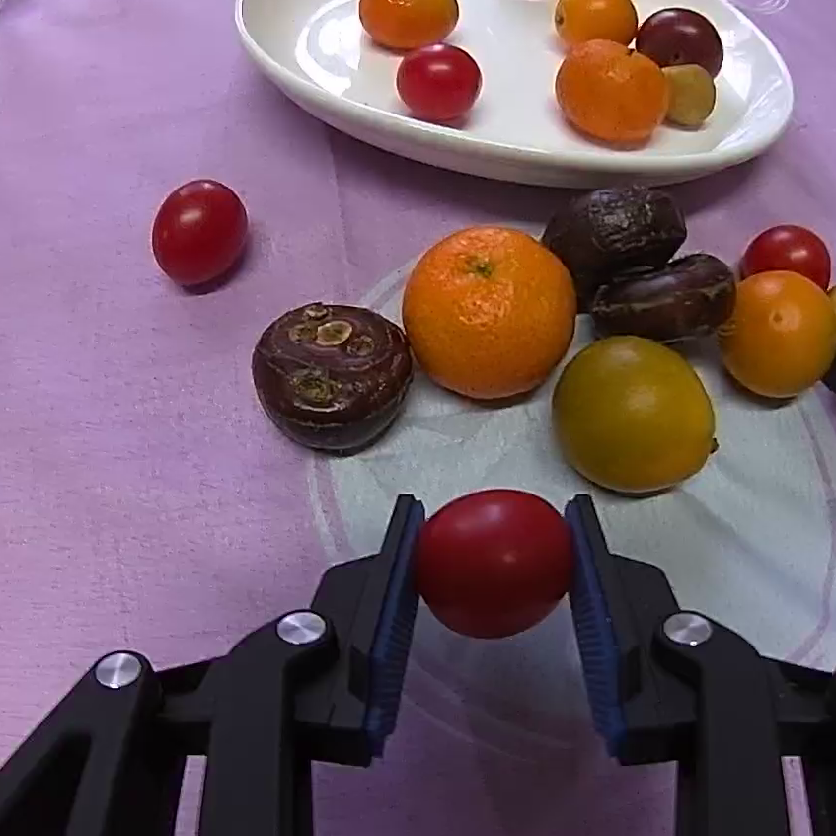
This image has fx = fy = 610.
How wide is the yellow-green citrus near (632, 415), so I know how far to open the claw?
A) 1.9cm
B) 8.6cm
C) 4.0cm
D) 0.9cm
C) 4.0cm
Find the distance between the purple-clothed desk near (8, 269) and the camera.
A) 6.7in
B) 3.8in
A) 6.7in
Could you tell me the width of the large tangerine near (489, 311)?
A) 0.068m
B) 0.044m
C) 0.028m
B) 0.044m
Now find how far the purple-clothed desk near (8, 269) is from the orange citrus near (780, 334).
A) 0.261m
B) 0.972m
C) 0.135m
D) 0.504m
A) 0.261m
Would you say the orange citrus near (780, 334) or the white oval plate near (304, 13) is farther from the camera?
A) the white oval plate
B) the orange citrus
A) the white oval plate
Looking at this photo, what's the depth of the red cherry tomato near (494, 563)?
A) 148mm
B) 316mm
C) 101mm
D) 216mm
C) 101mm
